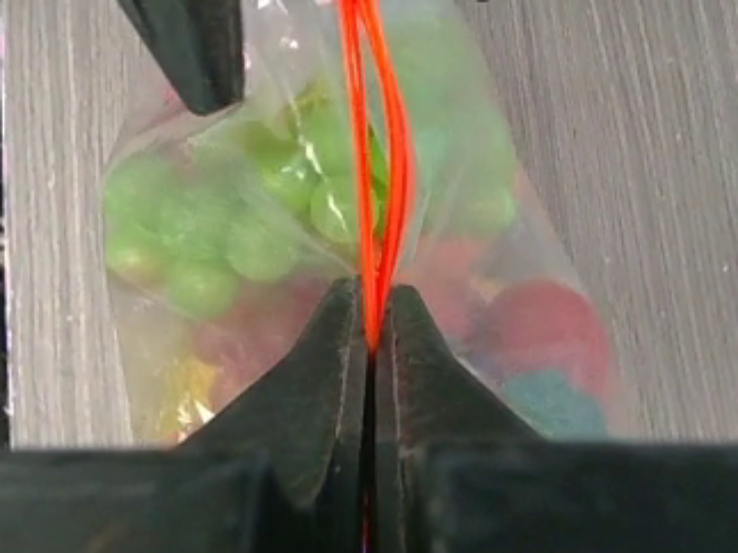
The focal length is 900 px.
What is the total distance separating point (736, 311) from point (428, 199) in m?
0.143

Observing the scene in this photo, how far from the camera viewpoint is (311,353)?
0.111 meters

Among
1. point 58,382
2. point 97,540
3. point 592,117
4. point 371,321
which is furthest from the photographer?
point 592,117

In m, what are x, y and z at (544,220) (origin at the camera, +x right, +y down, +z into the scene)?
(0.076, -0.025, 0.386)

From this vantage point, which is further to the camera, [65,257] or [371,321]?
[65,257]

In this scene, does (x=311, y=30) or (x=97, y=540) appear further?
(x=311, y=30)

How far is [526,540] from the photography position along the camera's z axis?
0.110ft

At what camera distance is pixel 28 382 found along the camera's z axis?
0.367m

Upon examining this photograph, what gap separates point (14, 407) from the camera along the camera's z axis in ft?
1.199

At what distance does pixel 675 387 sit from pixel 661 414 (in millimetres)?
13

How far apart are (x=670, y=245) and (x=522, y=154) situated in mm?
76

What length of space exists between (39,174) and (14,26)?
0.218ft

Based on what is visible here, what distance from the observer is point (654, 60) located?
0.396 metres

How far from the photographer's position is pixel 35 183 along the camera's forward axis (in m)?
0.373

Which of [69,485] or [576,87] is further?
[576,87]

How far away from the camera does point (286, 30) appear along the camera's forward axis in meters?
0.378

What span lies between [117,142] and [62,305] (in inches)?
2.76

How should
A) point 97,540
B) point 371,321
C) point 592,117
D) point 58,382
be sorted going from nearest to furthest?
point 97,540 < point 371,321 < point 58,382 < point 592,117

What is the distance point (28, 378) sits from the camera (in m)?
0.367

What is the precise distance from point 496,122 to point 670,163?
0.262ft

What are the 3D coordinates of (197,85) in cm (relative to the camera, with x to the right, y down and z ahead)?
(-2.6, -2.9, 13.5)

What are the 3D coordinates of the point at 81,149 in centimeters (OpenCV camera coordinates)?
(-12.1, -5.4, 37.6)

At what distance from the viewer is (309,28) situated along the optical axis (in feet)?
1.239
